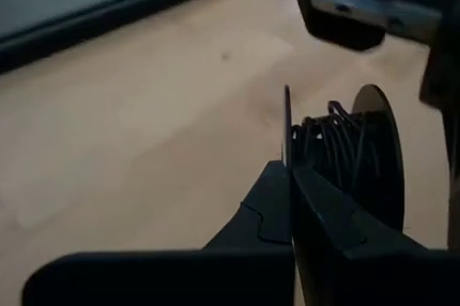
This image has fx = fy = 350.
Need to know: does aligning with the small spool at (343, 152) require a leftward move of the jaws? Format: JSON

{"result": false}

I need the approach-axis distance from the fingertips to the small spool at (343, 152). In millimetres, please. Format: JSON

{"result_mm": 17}

